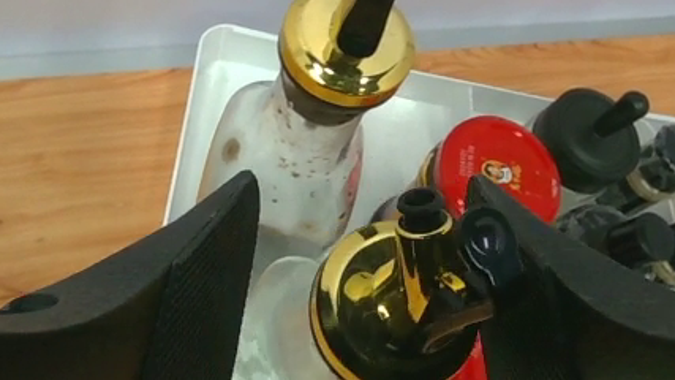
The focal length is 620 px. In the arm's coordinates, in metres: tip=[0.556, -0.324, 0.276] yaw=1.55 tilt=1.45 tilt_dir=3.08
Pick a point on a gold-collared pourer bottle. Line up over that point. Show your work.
Gold-collared pourer bottle: at (288, 130)
Spot straight below the gripper: (233, 378)
Gap right in the picture ≈ -0.016 m, ignoring height (the point only appears right of the landing spot because of the viewpoint)
Gap up in the picture ≈ 0.031 m
Picture right, in the arm's axes = (cos(yaw), sin(yaw)) = (cos(1.55), sin(1.55)) = (0.021, 1.000)
Picture up, in the arm's axes = (-sin(yaw), cos(yaw)) = (-1.000, 0.021)
Move = gap right × picture right + gap up × picture up = -0.016 × (0.021, 1.000) + 0.031 × (-1.000, 0.021) = (-0.031, -0.015) m
Goal = tip + move = (0.556, -0.324) + (-0.031, -0.015) = (0.525, -0.339) m
Distance to move = √((-0.031)² + (-0.015)²) = 0.034 m
Lined up already (within 0.02 m)? 0.034 ≥ 0.02, so no
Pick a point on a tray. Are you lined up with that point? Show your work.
Tray: at (236, 56)
Spot straight below the gripper: (233, 378)
Gap right in the picture ≈ -0.026 m
Gap up in the picture ≈ 0.206 m
Picture right, in the arm's axes = (cos(yaw), sin(yaw)) = (cos(1.55), sin(1.55)) = (0.021, 1.000)
Picture up, in the arm's axes = (-sin(yaw), cos(yaw)) = (-1.000, 0.021)
Move = gap right × picture right + gap up × picture up = -0.026 × (0.021, 1.000) + 0.206 × (-1.000, 0.021) = (-0.207, -0.022) m
Goal = tip + move = (0.556, -0.324) + (-0.207, -0.022) = (0.349, -0.346) m
Distance to move = √((-0.207)² + (-0.022)²) = 0.208 m
Lined up (within 0.02 m)? 0.208 ≥ 0.02, so no
